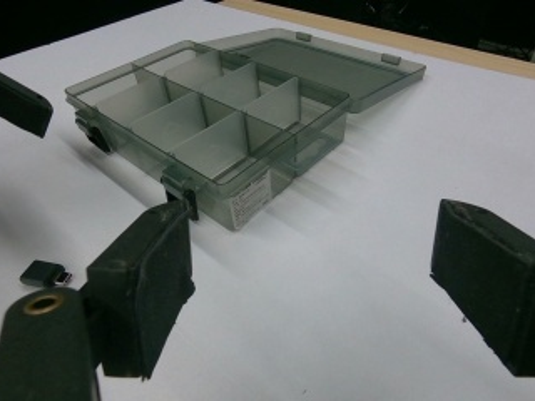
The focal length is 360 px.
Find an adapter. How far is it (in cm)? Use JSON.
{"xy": [44, 273], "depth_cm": 20.5}
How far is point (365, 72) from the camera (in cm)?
37.3
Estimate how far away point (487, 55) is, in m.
0.443
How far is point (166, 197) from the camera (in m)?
0.241
